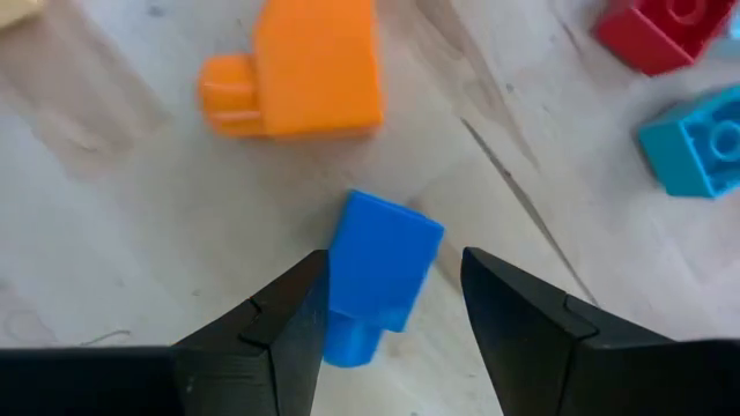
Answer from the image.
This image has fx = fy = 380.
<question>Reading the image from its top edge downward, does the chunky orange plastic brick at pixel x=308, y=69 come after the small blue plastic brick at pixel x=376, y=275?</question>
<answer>No</answer>
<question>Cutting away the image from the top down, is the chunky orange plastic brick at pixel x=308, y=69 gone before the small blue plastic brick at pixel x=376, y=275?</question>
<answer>Yes</answer>
